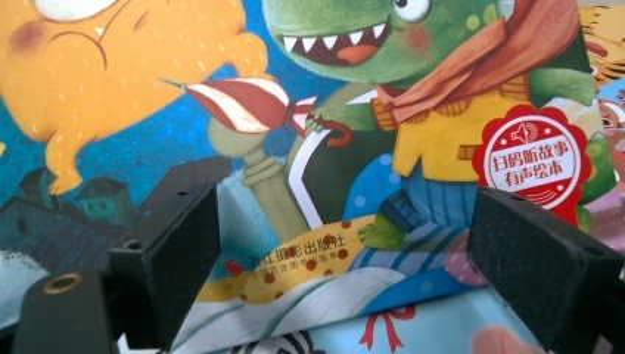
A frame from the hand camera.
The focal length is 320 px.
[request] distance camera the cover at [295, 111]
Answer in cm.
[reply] Roughly 10.9 centimetres.
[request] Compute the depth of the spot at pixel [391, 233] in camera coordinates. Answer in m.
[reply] Roughly 0.108 metres.
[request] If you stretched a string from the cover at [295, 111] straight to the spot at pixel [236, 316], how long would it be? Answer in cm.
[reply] Roughly 7.2 centimetres.
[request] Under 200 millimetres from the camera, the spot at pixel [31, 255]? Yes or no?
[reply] Yes.
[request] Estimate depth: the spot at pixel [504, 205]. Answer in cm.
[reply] Roughly 7.7 centimetres.
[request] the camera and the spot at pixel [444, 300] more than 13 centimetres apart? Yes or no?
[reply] No.
